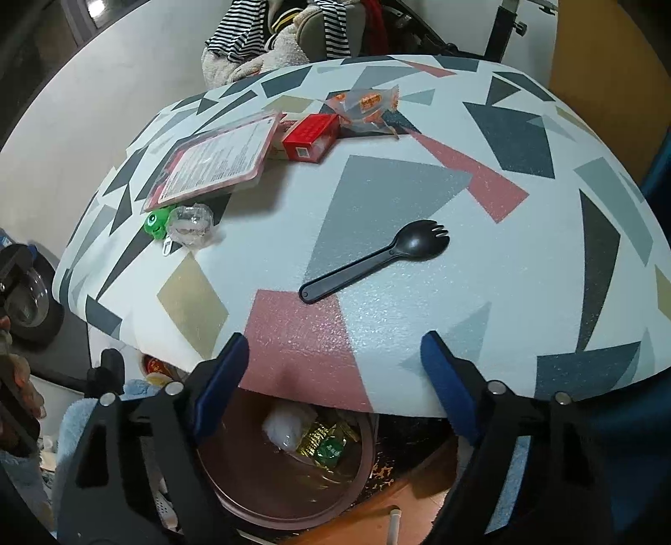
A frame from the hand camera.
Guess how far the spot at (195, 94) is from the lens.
83.0 centimetres
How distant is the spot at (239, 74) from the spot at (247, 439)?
101.8 centimetres
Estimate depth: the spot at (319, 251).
17.3 centimetres
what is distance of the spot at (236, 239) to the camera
19.6 centimetres
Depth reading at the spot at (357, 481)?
21.1 centimetres
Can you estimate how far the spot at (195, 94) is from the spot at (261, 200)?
110.7 centimetres
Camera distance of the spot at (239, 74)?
64.1 centimetres
